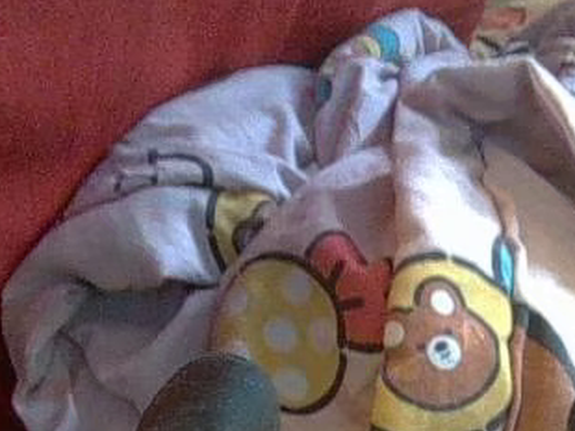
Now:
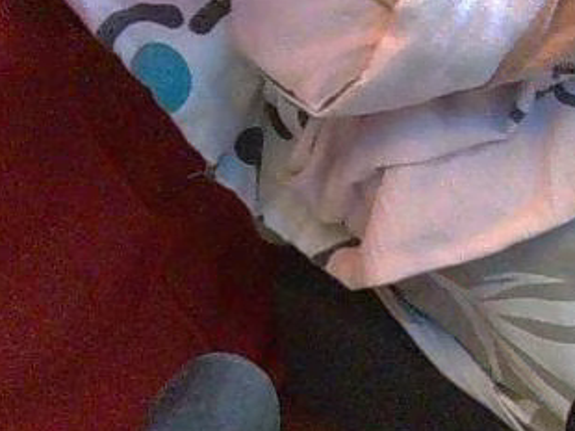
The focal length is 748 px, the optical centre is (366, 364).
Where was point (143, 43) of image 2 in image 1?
out of view
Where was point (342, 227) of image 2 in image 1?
out of view
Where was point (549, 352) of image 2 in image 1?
out of view
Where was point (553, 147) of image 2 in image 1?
out of view
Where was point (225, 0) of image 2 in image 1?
out of view
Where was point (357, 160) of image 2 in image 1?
out of view
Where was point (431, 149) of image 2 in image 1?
out of view
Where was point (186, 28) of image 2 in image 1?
out of view
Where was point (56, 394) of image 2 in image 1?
out of view
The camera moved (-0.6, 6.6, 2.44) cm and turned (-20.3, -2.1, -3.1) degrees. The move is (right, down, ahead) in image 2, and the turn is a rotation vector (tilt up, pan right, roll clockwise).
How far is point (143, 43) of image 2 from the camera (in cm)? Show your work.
Same point in image 1: out of view, so can't triangulate
Depth by eye ≈ 28.7 cm
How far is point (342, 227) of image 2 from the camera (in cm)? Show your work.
Same point in image 1: out of view, so can't triangulate
Depth by eye ≈ 35.5 cm
